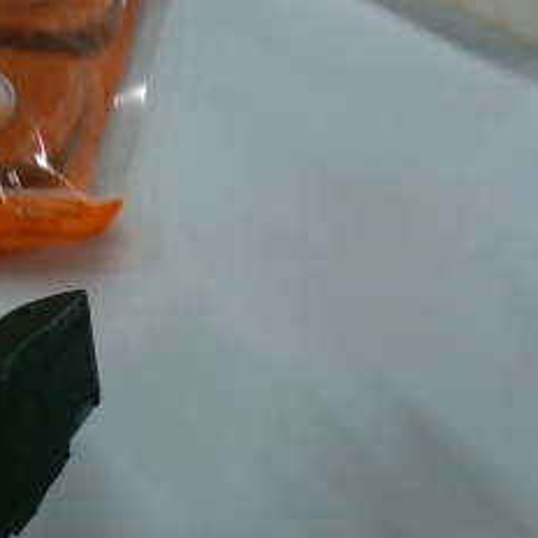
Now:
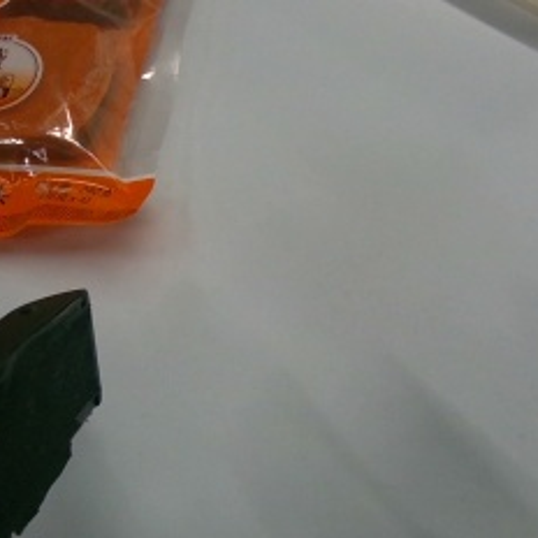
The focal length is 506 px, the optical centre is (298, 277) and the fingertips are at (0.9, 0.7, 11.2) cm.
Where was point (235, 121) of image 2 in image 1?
[201, 141]
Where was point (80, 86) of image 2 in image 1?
[52, 113]
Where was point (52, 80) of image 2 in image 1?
[24, 108]
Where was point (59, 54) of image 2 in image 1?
[31, 83]
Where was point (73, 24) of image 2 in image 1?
[44, 54]
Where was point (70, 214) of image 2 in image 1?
[42, 235]
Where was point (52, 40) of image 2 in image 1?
[24, 70]
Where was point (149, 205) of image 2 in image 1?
[119, 223]
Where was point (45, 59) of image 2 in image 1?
[17, 88]
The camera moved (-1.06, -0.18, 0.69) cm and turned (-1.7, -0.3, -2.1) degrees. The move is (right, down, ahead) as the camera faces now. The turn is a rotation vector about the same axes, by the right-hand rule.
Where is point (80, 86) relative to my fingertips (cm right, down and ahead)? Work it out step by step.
In image 1: (52, 113)
Lens distortion: small
Corrected for the turn = (52, 113) rotated by (1.7, 0.3, 2.1) degrees = (59, 88)
Shift in x = 59 - 80 = -21 px
Pixels from centre = 59 - 298 = -239 px
Depth = (focal length × move right - pixels from centre × move ahead) / shift = (506 × (-1.06) - (-239) × 0.69) / (-21) = (-536.36 - (-164.91)) / (-21) = -371.45 / (-21) = 17.7 cm
Right of the camera = (x - centre x) × depth / focal length = (80 - 298) × 17.7 / 506 = -7.6 cm
Down from the camera = (y - centre y) × depth / focal length = (86 - 277) × 17.7 / 506 = -6.7 cm
From the fingertips = (right, down, depth) - fingertips = (-7.6, -6.7, 17.7) - (0.9, 0.7, 11.2) = (-8.5, -7.4, 6.5) cm
Between the fingers? no
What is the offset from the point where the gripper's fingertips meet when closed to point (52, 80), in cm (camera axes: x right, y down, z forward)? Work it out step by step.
In image 1: (24, 108)
Lens distortion: small
Corrected for the turn = (24, 108) rotated by (1.7, 0.3, 2.1) degrees = (31, 82)
Shift in x = 31 - 52 = -21 px
Pixels from centre = 31 - 298 = -267 px
Depth = (focal length × move right - pixels from centre × move ahead) / shift = (506 × (-1.06) - (-267) × 0.69) / (-21) = (-536.36 - (-184.23)) / (-21) = -352.13 / (-21) = 16.8 cm
Right of the camera = (x - centre x) × depth / focal length = (52 - 298) × 16.8 / 506 = -8.2 cm
Down from the camera = (y - centre y) × depth / focal length = (80 - 277) × 16.8 / 506 = -6.5 cm
From the fingertips = (right, down, depth) - fingertips = (-8.2, -6.5, 16.8) - (0.9, 0.7, 11.2) = (-9.1, -7.2, 5.6) cm
Between the fingers? no
